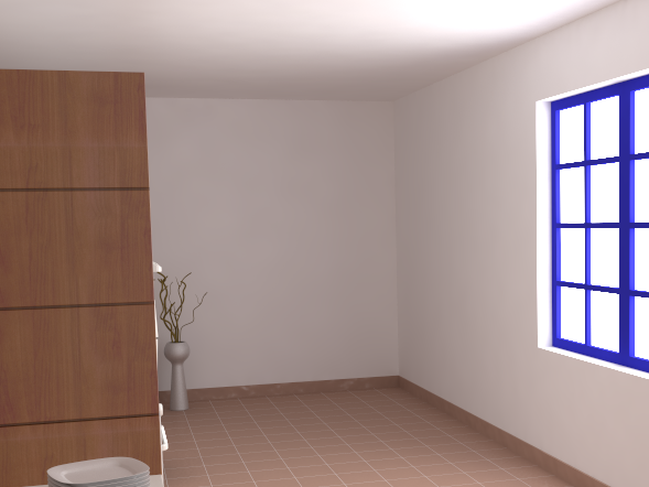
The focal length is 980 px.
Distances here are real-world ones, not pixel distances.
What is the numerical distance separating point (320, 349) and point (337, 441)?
78.4 inches

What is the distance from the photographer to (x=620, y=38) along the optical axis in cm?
466

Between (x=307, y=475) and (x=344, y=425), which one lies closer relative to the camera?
(x=307, y=475)

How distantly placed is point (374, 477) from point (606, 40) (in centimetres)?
270

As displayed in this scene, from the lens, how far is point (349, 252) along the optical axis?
8505 mm

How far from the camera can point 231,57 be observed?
624 cm

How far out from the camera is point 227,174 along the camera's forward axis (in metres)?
8.28

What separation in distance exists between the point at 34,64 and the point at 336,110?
278 centimetres

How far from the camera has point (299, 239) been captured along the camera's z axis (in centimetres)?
841

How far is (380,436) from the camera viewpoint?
6.60 meters

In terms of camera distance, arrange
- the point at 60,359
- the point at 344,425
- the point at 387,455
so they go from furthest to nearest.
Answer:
the point at 344,425 → the point at 387,455 → the point at 60,359

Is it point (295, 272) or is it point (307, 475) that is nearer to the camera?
point (307, 475)

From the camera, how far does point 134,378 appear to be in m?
3.50

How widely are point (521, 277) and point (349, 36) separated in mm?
1744

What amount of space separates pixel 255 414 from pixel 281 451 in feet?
4.17

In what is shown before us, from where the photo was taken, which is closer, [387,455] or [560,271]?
[560,271]

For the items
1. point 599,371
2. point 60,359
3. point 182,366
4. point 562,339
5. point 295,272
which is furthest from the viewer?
point 295,272

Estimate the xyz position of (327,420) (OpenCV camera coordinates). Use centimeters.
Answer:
(2, 131, 722)

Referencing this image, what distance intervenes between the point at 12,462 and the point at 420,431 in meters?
3.77

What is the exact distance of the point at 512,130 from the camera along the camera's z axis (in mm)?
5975

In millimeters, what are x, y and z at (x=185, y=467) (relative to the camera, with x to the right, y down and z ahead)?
(-843, 1364, 5952)

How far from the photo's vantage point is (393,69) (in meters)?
6.77

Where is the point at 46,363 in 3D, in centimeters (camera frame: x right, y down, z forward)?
(-95, 41, 344)
